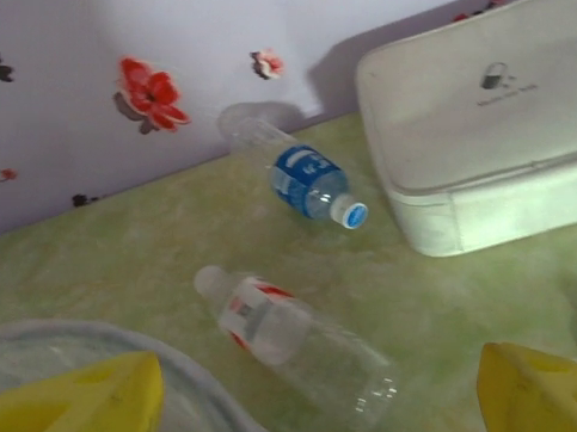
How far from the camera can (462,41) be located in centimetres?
46.6

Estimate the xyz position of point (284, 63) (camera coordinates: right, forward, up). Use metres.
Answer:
(-0.004, 0.570, 0.190)

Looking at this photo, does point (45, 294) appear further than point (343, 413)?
Yes

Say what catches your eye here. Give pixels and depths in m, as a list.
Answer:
- white box [522, 116]: 0.382 m
- blue-label bottle [307, 181]: 0.476 m
- red-label bottle [289, 337]: 0.408 m

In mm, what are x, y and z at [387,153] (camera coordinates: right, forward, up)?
(90, 416, 57)

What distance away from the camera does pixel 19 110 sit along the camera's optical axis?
1.970ft

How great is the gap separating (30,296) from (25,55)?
1.008 feet

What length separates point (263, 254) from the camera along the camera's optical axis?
0.524 metres

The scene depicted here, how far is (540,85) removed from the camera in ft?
1.293

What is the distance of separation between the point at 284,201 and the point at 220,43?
203 mm

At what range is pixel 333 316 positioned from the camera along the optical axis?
1.468 ft

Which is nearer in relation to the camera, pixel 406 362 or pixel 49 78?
pixel 406 362

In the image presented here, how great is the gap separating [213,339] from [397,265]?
0.657 feet

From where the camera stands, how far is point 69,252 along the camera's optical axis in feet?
2.138

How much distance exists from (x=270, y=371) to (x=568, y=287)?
27.1cm

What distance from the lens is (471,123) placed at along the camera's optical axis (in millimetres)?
400

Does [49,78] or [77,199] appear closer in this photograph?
[49,78]

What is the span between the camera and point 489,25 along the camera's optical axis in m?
0.464
